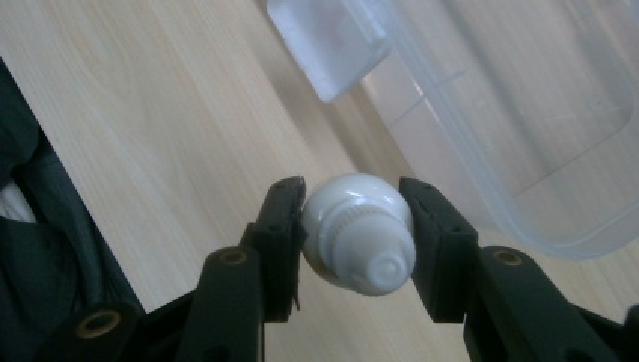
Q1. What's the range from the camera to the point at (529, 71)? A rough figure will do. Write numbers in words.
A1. Twenty-five centimetres.

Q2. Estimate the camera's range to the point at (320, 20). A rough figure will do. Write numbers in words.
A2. Eighteen centimetres.

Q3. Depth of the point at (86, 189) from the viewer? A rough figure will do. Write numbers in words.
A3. Twenty-three centimetres.

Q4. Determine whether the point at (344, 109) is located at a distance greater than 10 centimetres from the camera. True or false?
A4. True.

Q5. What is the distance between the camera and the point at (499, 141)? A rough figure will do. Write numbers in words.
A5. Twenty-four centimetres.

